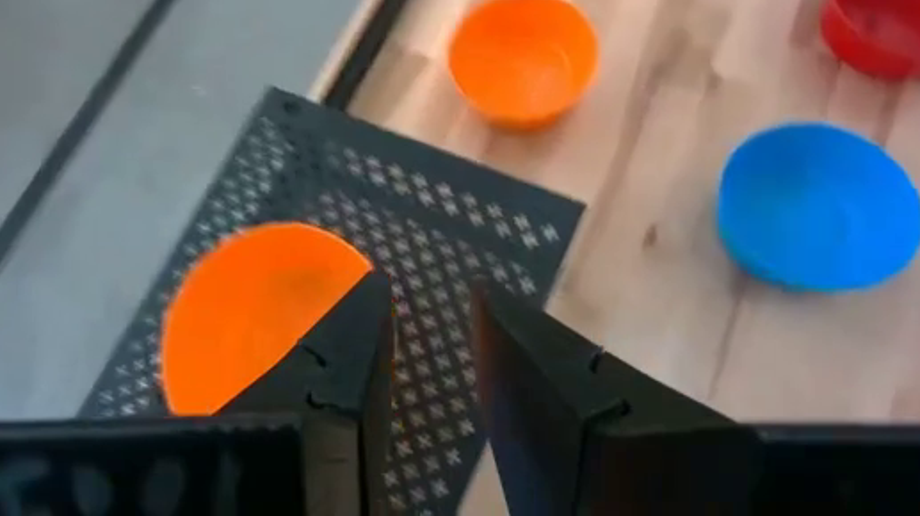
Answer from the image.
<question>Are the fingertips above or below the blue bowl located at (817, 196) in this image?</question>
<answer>In the image, the fingertips are below the blue bowl located at (817, 196).</answer>
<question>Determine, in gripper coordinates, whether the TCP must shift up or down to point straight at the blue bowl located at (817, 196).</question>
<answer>It's down in the gripper's frame.</answer>
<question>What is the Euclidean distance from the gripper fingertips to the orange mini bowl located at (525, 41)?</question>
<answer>Estimated at 43.8 cm.</answer>
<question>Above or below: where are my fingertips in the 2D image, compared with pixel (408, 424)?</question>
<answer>In the 2D image, the fingertips are above pixel (408, 424).</answer>
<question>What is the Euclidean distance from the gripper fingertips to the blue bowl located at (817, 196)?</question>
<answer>Estimated at 43.9 cm.</answer>
